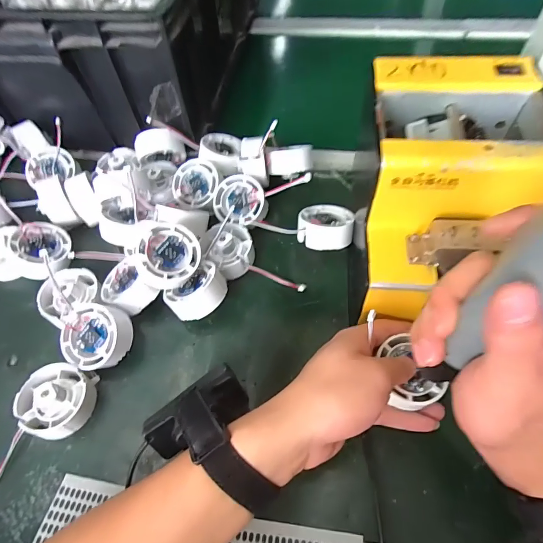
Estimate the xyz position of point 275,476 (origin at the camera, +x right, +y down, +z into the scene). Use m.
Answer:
(0.002, 0.124, 0.229)

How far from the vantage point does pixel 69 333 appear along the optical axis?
0.326 meters

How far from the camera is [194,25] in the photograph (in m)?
0.413

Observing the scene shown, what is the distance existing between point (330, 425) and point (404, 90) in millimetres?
252

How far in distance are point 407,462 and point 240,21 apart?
66.9cm

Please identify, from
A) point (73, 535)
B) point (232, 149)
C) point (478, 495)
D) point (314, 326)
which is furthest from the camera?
point (232, 149)

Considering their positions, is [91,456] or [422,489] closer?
[422,489]

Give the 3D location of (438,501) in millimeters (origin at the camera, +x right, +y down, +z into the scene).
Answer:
(118, 163, 265)

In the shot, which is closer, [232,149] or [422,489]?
[422,489]

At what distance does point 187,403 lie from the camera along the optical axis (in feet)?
0.787

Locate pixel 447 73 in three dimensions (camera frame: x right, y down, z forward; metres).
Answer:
(0.136, -0.153, 0.292)

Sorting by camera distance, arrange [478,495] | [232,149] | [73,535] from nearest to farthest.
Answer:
[73,535]
[478,495]
[232,149]

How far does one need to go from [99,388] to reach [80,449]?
0.159ft

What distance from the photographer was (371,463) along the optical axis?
280 mm

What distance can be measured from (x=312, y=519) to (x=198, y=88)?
1.537 feet

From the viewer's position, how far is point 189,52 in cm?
43.9

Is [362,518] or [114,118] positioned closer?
[362,518]

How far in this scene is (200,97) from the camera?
48.0 cm

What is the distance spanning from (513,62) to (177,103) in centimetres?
31.7

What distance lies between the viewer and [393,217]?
0.293 m

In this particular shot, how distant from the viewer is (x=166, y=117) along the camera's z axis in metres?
0.434

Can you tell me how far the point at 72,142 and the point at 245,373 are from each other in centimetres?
39.8

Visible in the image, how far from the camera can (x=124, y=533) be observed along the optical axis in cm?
20.6
